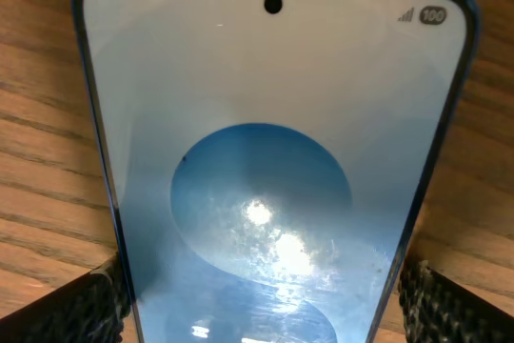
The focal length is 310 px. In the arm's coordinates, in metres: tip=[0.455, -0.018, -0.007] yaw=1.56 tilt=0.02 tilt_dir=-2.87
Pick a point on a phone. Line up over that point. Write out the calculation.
Phone: pixel (273, 101)
Spot straight below the gripper: (266, 281)
Error right in the image ≈ 0.001 m
Error up in the image ≈ 0.056 m
Image right, in the arm's axes = (cos(yaw), sin(yaw)) = (cos(1.56), sin(1.56)) = (0.011, 1.000)
Image up, in the arm's axes = (-sin(yaw), cos(yaw)) = (-1.000, 0.011)
Move = error right × image right + error up × image up = 0.001 × (0.011, 1.000) + 0.056 × (-1.000, 0.011) = (-0.056, 0.002) m
Target = tip + move = (0.455, -0.018) + (-0.056, 0.002) = (0.399, -0.016) m
Length of the move = √((-0.056)² + 0.002²) = 0.056 m
Lined up before the move (within 0.02 m)? 0.056 ≥ 0.02, so no
